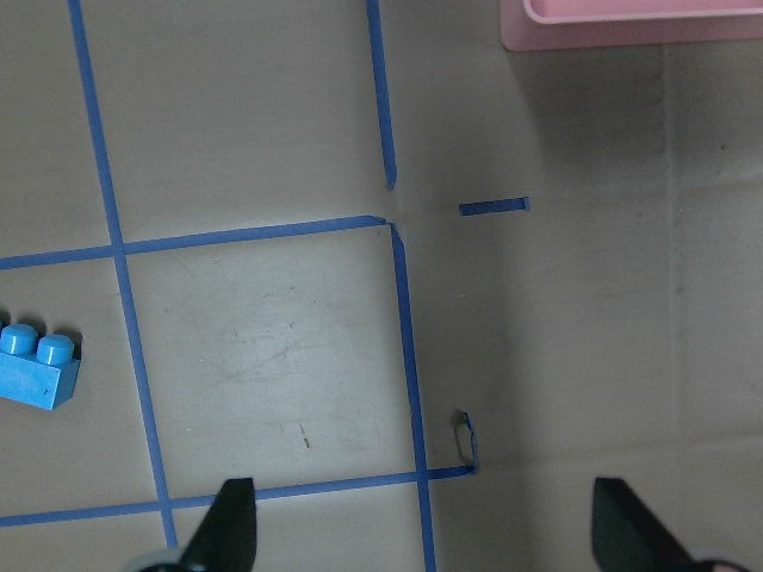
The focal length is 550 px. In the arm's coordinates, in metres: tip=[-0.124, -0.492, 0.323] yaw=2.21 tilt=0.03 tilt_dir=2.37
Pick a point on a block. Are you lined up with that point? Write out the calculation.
Block: pixel (38, 370)
Going straight down, the gripper lands at: (391, 312)
Error right in the picture ≈ -0.297 m
Error up in the picture ≈ -0.037 m
Picture right, in the arm's axes = (cos(yaw), sin(yaw)) = (cos(2.21), sin(2.21)) = (-0.597, 0.803)
Picture up, in the arm's axes = (-sin(yaw), cos(yaw)) = (-0.803, -0.597)
Move = error right · picture right + error up · picture up = -0.297 · (-0.597, 0.803) + (-0.037) · (-0.803, -0.597) = (0.207, -0.216) m
Target = tip + move = (-0.124, -0.492) + (0.207, -0.216) = (0.083, -0.708) m
Length of the move = √(0.207² + (-0.216)²) = 0.299 m
Lined up (within 0.02 m)? 0.299 ≥ 0.02, so no
